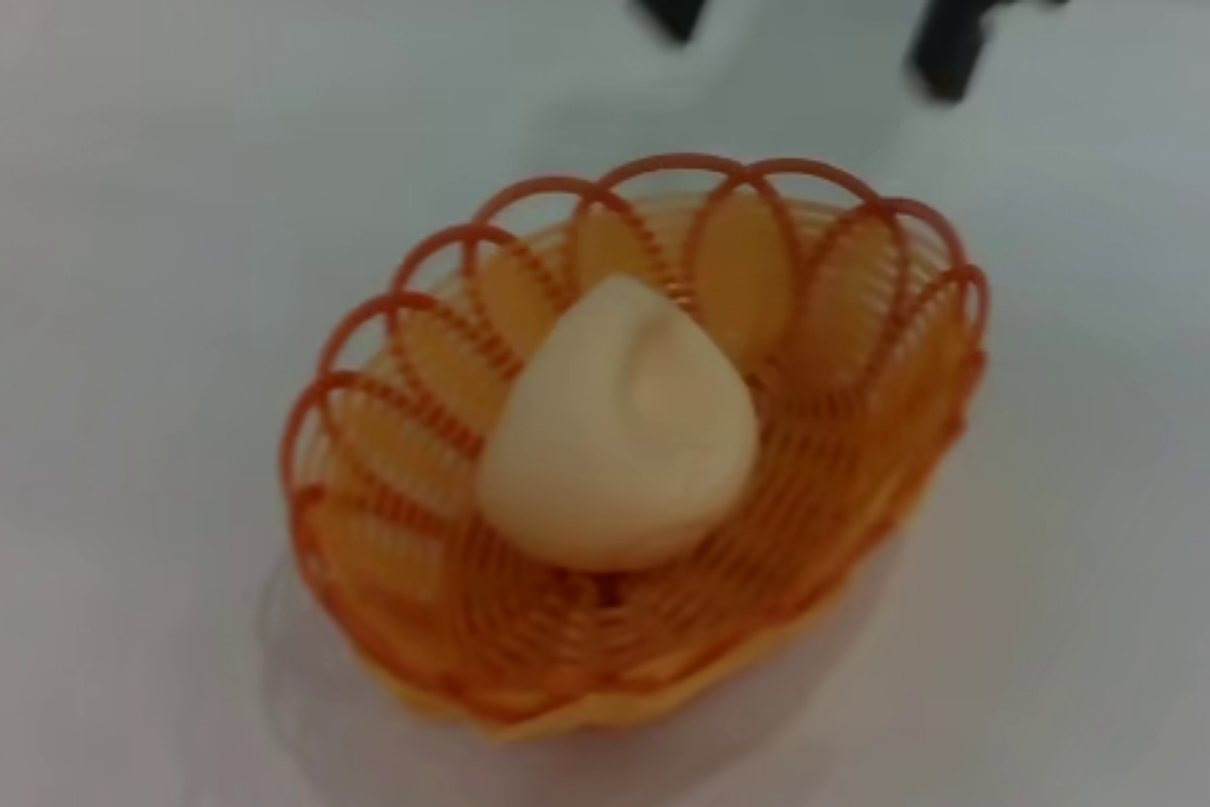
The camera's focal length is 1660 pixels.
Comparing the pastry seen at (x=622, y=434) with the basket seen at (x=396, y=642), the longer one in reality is the basket.
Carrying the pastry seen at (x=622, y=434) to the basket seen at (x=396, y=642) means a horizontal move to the left in the frame.
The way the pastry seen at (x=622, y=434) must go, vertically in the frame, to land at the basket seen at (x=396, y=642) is down.
